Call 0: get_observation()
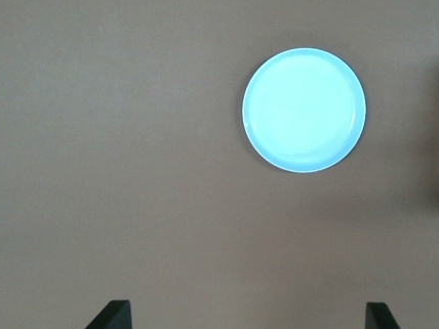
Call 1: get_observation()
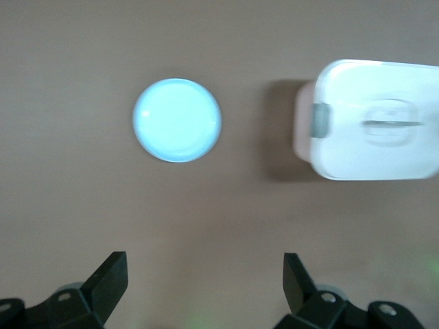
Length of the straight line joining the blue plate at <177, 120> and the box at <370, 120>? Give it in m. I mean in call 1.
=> About 0.410 m
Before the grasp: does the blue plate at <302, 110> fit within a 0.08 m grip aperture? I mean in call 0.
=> No
